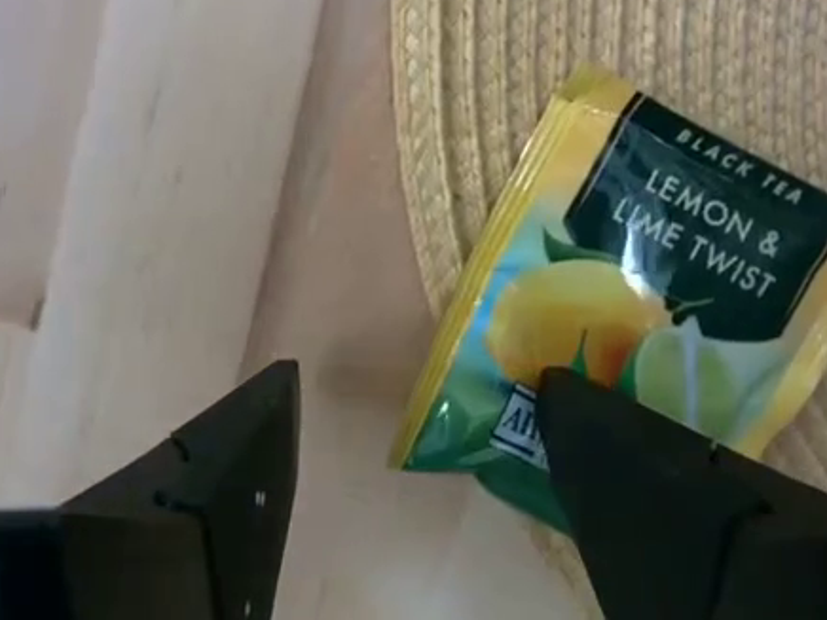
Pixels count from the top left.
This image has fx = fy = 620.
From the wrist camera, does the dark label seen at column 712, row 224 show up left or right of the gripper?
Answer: right
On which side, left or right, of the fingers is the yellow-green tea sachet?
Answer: right
